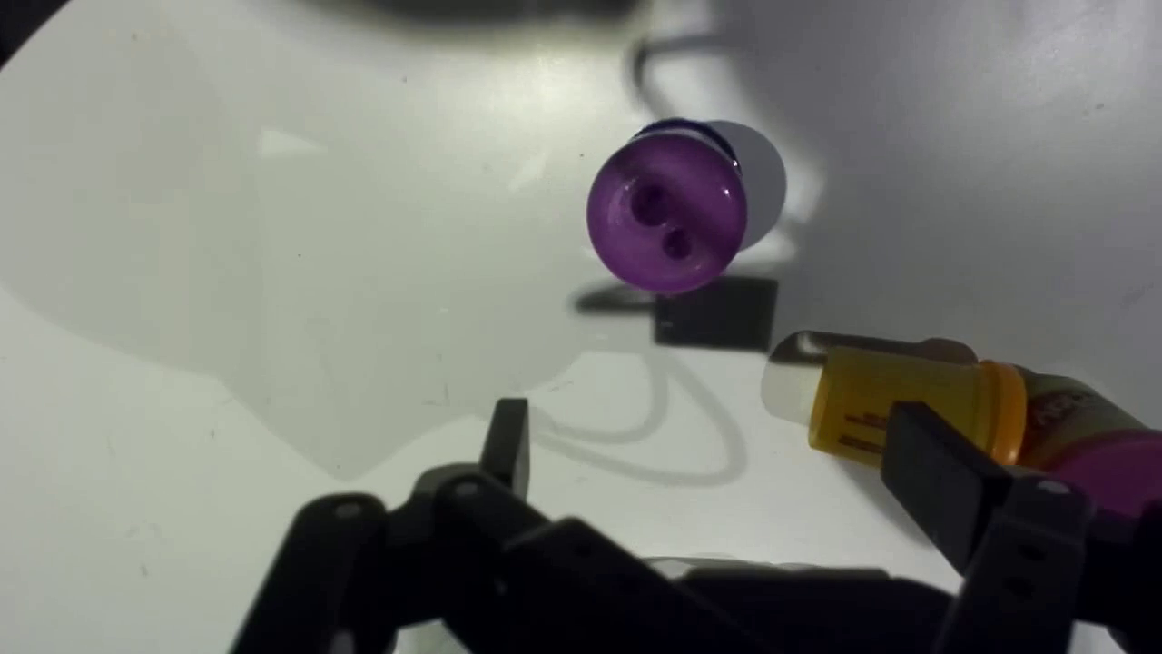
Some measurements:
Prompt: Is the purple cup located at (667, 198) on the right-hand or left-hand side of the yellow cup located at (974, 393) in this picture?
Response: left

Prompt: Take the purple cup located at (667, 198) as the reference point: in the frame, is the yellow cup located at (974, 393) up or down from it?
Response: down

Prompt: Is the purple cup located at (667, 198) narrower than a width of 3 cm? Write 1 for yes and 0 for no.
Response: 0

